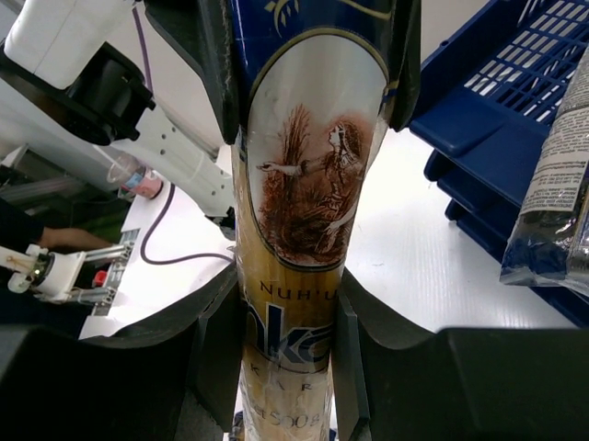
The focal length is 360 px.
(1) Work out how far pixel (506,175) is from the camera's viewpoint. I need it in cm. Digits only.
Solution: 28
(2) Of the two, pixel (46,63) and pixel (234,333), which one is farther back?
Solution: pixel (46,63)
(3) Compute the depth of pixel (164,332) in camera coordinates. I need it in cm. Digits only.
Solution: 7
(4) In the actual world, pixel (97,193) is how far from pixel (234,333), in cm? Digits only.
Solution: 332
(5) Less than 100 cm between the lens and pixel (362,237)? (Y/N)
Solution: Y
